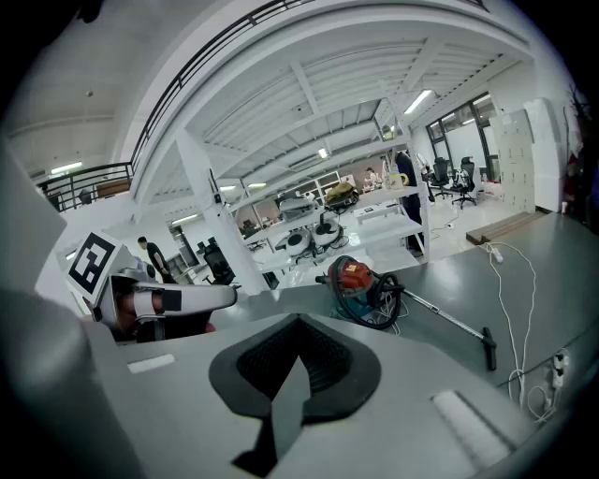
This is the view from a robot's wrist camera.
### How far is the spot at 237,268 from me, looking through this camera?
5.5ft from the camera.

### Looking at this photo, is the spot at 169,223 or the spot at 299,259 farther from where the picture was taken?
The spot at 169,223 is further.

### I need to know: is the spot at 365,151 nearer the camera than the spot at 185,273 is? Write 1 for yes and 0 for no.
1

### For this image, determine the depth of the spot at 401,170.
Around 4.5ft.

